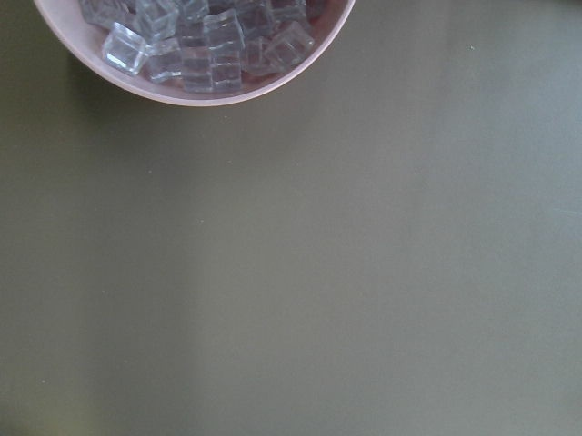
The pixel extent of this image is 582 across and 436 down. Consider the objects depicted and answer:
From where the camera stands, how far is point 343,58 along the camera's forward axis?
1.133 ft

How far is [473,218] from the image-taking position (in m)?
0.372

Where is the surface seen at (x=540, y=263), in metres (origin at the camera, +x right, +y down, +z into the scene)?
(0.227, 0.043, 0.383)

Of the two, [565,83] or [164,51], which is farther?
[565,83]

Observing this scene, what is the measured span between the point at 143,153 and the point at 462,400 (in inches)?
14.30

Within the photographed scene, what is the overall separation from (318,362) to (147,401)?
15.4 centimetres

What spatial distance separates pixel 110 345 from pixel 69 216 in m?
0.115

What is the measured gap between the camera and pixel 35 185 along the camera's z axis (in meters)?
0.338

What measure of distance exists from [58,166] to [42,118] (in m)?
0.039

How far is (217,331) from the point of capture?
36.6 cm

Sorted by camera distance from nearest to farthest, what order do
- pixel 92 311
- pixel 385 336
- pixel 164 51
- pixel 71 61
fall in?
pixel 164 51 → pixel 71 61 → pixel 92 311 → pixel 385 336

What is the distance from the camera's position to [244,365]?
37.2 cm

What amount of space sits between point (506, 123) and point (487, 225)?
9.0cm

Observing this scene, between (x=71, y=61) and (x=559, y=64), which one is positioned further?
(x=559, y=64)

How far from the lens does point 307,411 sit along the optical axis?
0.383 m

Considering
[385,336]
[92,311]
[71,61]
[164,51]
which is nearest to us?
[164,51]

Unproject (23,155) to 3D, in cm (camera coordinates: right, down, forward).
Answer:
(-21.4, -4.9, 33.4)

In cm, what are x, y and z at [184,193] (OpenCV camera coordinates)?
(-9.0, -1.9, 34.9)

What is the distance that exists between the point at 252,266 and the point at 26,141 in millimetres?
206

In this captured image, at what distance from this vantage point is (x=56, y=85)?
1.082ft

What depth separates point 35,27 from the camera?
32.3 centimetres

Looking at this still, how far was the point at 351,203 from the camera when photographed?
361 mm
